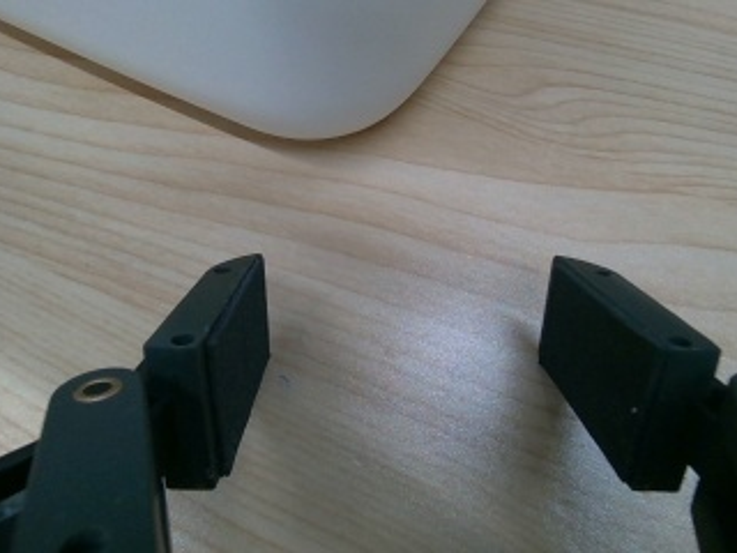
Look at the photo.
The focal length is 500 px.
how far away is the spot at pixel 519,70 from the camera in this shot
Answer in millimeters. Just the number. 150
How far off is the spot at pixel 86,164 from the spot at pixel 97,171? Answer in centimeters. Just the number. 0.4
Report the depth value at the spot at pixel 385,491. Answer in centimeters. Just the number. 9.4
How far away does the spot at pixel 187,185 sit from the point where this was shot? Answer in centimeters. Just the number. 12.8
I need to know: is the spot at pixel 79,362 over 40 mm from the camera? Yep.
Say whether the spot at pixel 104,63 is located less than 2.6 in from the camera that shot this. Nope.
